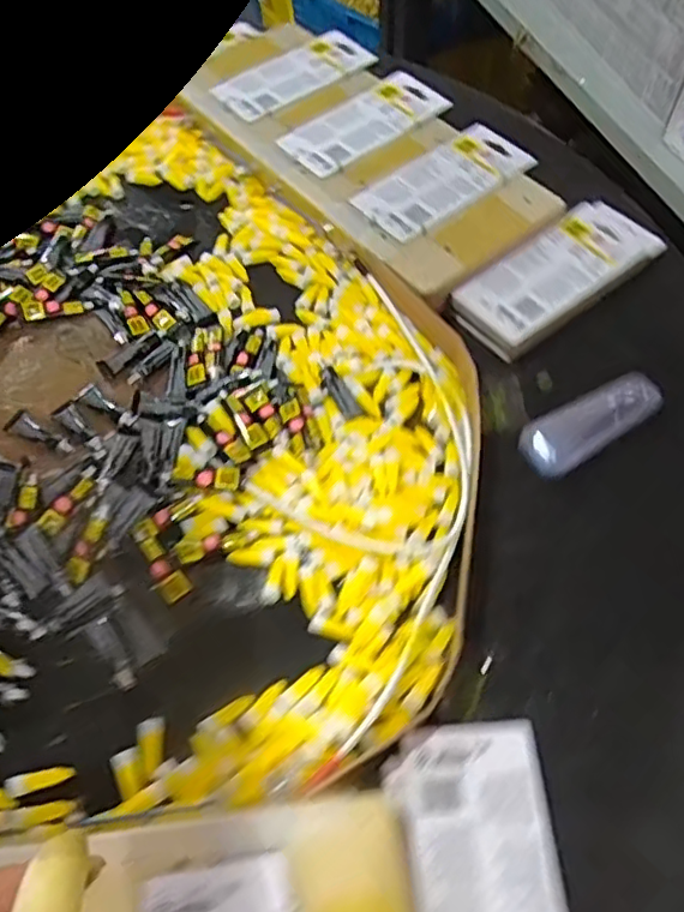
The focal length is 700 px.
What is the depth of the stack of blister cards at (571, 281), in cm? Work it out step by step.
Opposite edges: (470, 334), (632, 220)
Physical span ≈ 16.4 cm
Span in pixels = √((632 − 470)² + (334 − 220)²) = 198 px
Depth = focal length × physical span / span in pixels = 700 × 16.4 / 198 = 58.0 cm
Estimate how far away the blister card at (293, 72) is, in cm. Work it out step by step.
Opposite edges: (226, 108), (357, 43)
Physical span ≈ 15.0 cm
Span in pixels = √((357 − 226)² + (108 − 43)²) = 146 px
Depth = focal length × physical span / span in pixels = 700 × 15.0 / 146 = 71.9 cm
